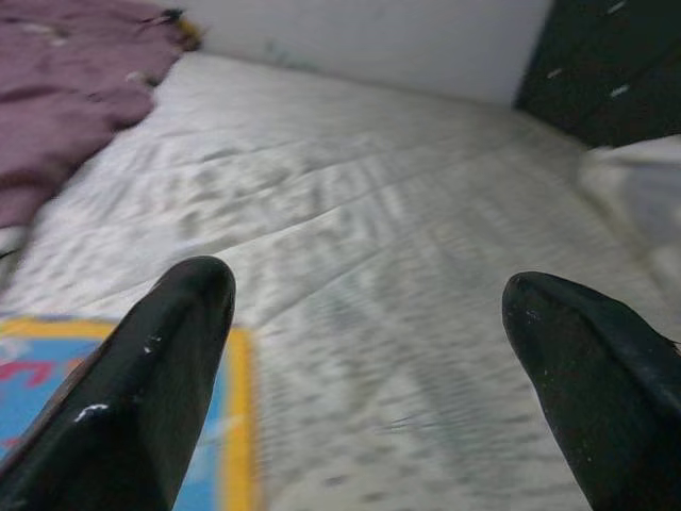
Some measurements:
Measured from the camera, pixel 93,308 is 0.310 meters away.
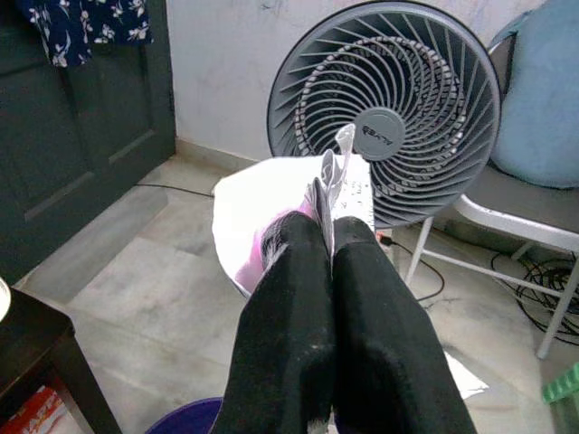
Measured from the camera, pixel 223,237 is 0.118 meters away.
